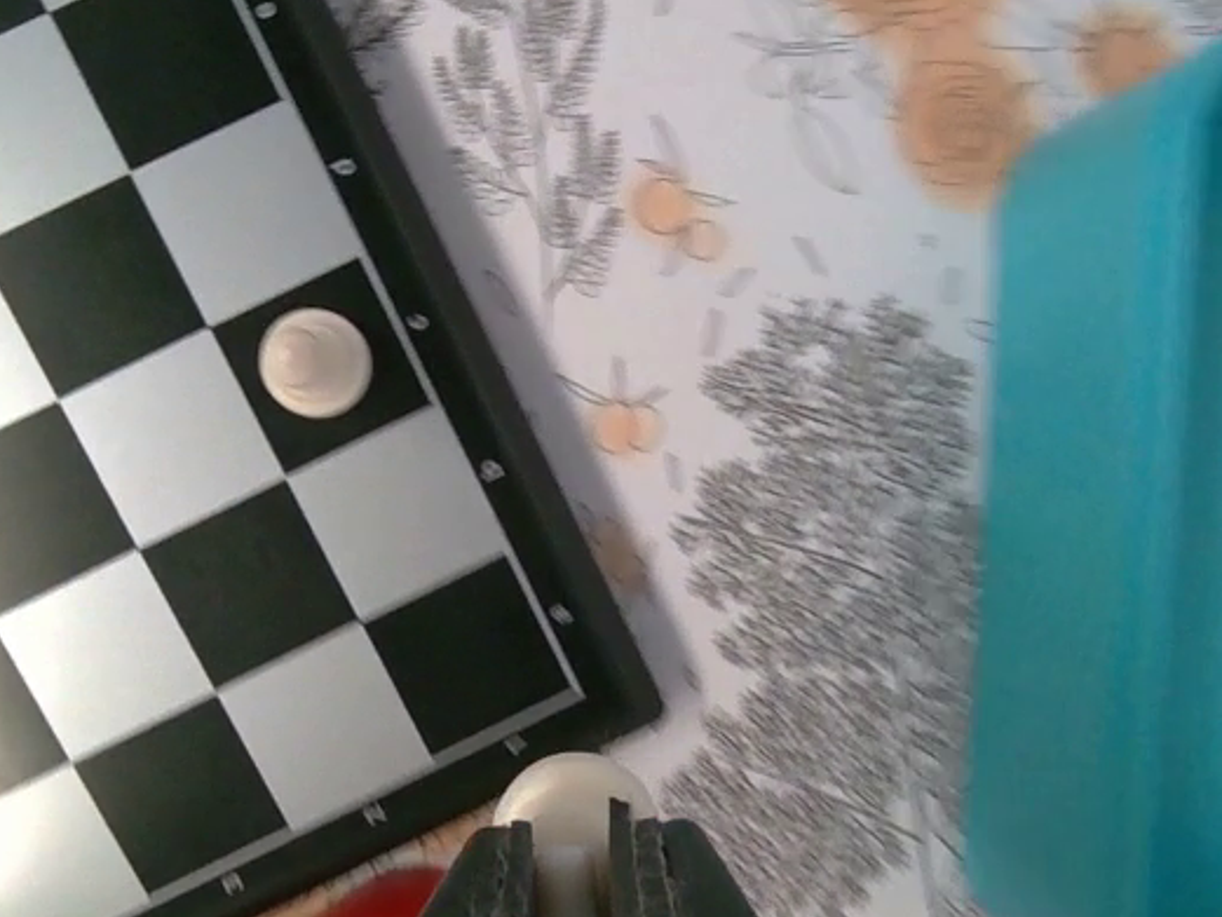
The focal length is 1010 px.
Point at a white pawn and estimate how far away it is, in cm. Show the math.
Location: (313, 343)
Edges: (259, 364), (371, 364)
Span in the image = 371 - 259 = 112 px
Real span ≈ 2.0 cm
Depth = focal length · real span / span in the image = 1010 · 2.0 / 112 = 18.0 cm
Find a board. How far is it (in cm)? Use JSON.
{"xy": [64, 641], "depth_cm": 19.4}
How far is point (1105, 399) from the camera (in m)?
0.176
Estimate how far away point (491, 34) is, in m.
0.206
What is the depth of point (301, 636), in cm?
19.8
